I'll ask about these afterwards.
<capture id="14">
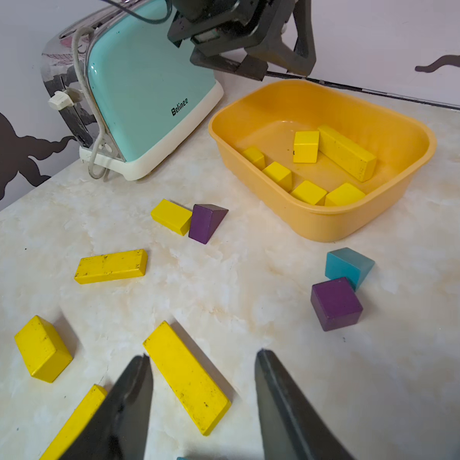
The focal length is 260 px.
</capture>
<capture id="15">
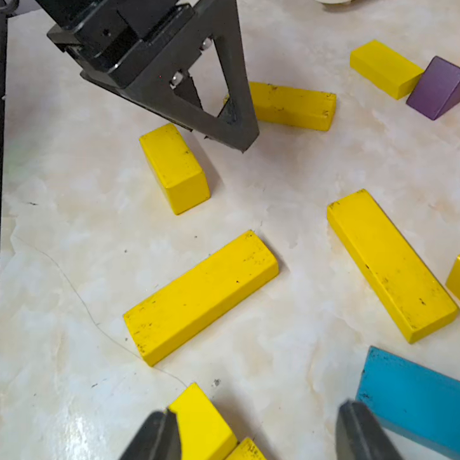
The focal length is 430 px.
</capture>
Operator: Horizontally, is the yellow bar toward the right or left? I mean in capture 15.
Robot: right
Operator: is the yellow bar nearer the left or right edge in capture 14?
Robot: left
